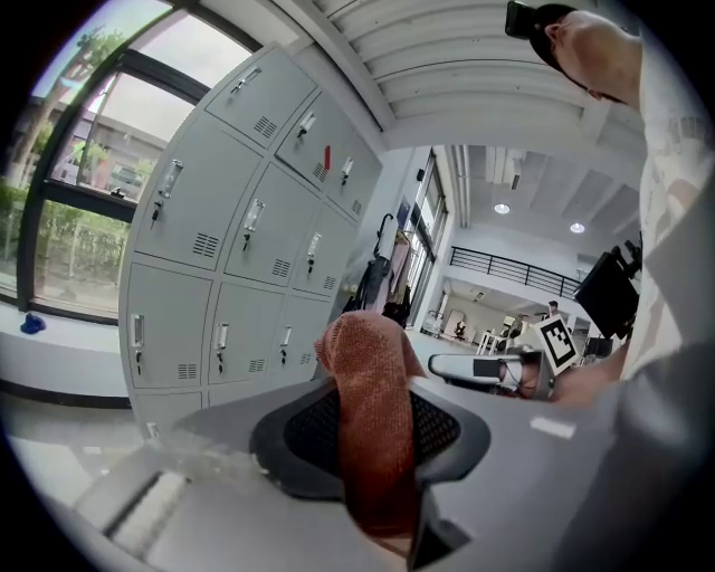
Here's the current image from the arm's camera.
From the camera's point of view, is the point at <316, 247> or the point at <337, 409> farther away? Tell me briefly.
The farther one is the point at <316, 247>.
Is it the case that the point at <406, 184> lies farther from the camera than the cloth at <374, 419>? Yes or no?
Yes
